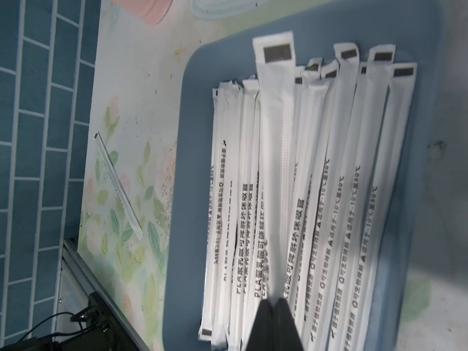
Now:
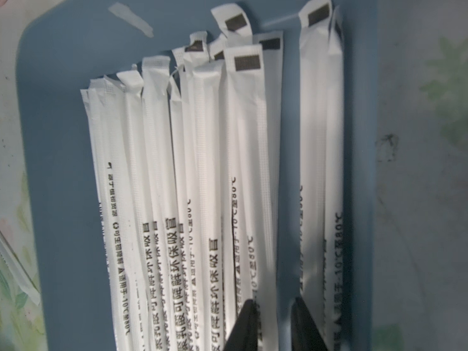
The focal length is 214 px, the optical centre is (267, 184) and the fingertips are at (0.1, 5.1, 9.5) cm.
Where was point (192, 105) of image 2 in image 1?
[303, 107]
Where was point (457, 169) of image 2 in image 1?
out of view
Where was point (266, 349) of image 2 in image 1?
[328, 279]
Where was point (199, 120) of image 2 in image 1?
[306, 118]
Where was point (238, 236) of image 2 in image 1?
[323, 200]
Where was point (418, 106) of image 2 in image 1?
[465, 123]
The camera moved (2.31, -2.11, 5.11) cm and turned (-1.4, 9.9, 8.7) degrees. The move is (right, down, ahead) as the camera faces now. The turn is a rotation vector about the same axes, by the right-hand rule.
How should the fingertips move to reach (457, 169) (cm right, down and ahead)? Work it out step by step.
In image 1: out of view, so can't triangulate
Depth ≈ 8.0 cm
Right of the camera = (x - centre x) * depth / focal length = (457 - 267) * 8.0 / 214 = 7.1 cm
Down from the camera = (y - centre y) * depth / focal length = (169 - 184) * 8.0 / 214 = -0.6 cm
Offset = (right, down, depth) - fingertips = (7.1, -0.6, 8.0) - (0.1, 5.1, 9.5) = (7.0, -5.7, -1.5) cm
If I closed now, would that point be between the fingertips? no
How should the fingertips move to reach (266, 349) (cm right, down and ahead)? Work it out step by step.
In image 1: (328, 279)
Lens distortion: small
Corrected for the turn = (328, 279) rotated by (1.4, -9.9, -8.7) degrees = (302, 262)
Parallax in y = 262 - 349 = -87 px
Pixels from centre = 262 - 184 = 78 px
Depth = (focal length * move down - pixels from centre * move ahead) / parallax = (214 * (-2.11) - 78 * 5.11) / (-87) = (-451.54 - 398.58) / (-87) = -850.12 / (-87) = 9.8 cm
Right of the camera ≈ -0.1 cm
Down from the camera ≈ 7.0 cm
Offset = (right, down, depth) - fingertips = (-0.1, 7.0, 9.8) - (0.1, 5.1, 9.5) = (-0.2, 1.9, 0.3) cm
If I closed now, would that point be between the fingertips? no
